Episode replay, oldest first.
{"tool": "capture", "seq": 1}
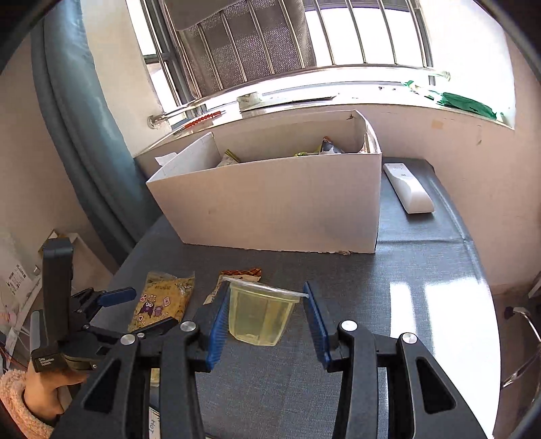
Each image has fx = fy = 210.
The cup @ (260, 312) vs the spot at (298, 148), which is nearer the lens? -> The cup @ (260, 312) is closer.
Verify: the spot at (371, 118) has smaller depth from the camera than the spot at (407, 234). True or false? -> false
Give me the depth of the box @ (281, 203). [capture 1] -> Roughly 20.5 cm.
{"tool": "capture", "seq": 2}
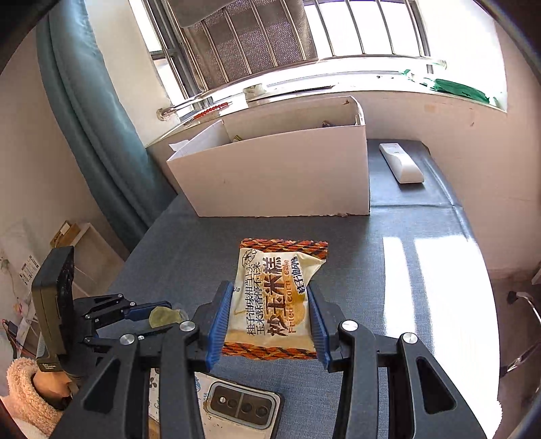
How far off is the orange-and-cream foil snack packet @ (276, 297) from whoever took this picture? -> 10.6 cm or so.
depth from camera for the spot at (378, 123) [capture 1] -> It's about 33.7 cm away.
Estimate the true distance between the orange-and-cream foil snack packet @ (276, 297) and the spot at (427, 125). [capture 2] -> 51.1 cm or so.
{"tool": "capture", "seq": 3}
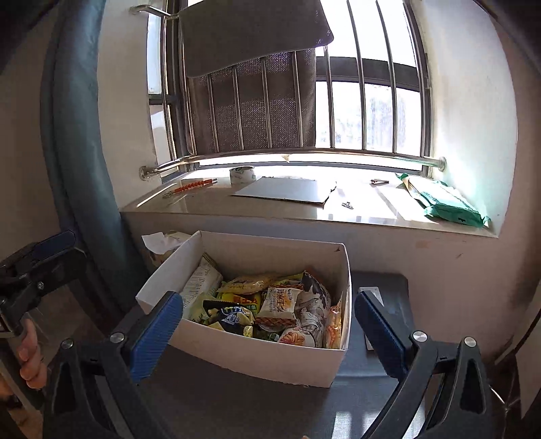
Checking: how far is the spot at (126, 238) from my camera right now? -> 61.1 cm from the camera.
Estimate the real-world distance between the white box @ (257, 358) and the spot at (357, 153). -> It's about 75.8 cm.
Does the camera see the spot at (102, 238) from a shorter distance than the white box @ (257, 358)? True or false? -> false
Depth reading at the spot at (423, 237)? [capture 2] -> I'd say 19.4 cm.
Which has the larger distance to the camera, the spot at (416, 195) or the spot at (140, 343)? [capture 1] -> The spot at (416, 195) lies farther out.
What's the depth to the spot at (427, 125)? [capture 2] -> I'd say 32.3 cm.
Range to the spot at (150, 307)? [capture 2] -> I'd estimate 20.8 cm.
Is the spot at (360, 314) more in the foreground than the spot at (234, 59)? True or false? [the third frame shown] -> true
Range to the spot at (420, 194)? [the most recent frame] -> 47.1 cm, roughly.
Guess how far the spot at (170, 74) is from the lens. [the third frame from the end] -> The camera is 75.6 cm from the spot at (170, 74).
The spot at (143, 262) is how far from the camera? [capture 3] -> It's 70.1 cm away.
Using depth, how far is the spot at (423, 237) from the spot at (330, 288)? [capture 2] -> Somewhere around 13.0 cm.
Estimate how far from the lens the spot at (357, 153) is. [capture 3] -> Around 70.3 cm.
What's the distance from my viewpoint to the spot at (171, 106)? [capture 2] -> 78.8 cm from the camera.
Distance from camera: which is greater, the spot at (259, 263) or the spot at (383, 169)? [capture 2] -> The spot at (383, 169), I'd say.
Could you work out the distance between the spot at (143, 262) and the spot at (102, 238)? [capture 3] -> About 21.2 cm, straight-line.
